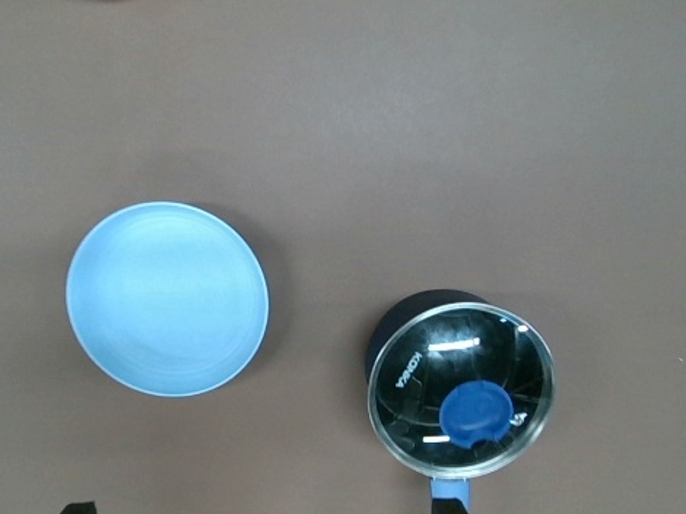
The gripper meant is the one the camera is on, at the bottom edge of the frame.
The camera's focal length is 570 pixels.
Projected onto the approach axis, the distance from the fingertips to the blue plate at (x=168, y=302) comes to forty-three centimetres.
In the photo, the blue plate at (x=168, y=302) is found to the left of the gripper.
